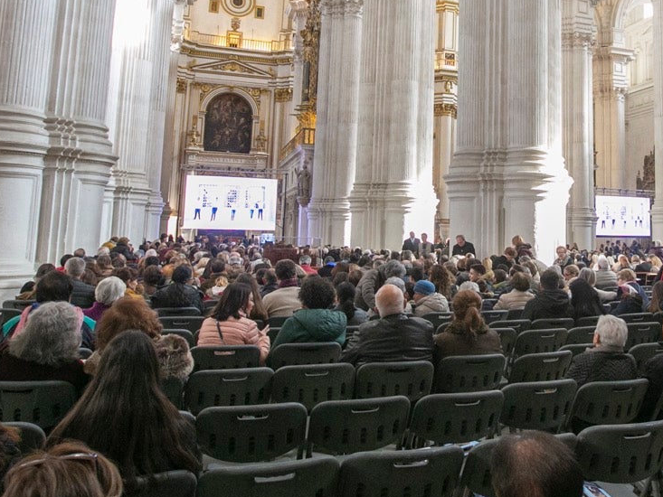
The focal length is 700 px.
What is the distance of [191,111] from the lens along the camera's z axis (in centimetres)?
3804

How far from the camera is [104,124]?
10769 millimetres

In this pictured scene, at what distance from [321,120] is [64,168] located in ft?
47.0

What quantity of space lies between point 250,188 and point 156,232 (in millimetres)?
4153

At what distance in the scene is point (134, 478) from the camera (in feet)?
7.48

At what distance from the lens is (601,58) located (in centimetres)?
2829

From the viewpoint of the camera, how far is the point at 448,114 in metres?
24.7

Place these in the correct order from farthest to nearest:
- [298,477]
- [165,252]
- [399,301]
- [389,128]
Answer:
[389,128]
[165,252]
[399,301]
[298,477]

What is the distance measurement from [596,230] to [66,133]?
1367 centimetres

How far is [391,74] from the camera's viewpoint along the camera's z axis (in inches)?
676

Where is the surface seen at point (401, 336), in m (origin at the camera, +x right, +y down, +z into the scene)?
(0.45, 0.53, 4.37)

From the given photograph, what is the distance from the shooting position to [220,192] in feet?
72.9

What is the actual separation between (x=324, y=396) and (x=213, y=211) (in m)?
18.0

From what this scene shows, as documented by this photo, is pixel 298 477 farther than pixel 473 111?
No

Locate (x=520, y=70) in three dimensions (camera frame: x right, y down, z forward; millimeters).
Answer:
(3082, -2911, 10906)

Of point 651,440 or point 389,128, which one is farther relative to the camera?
point 389,128

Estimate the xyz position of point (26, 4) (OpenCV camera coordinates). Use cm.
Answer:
(-355, -298, 908)

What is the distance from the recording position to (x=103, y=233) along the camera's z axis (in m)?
13.5

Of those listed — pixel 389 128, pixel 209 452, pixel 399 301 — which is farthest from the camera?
pixel 389 128

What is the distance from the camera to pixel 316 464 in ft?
7.74

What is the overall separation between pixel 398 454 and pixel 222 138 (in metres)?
37.3

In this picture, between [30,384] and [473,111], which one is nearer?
[30,384]

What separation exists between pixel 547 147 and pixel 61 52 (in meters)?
7.11
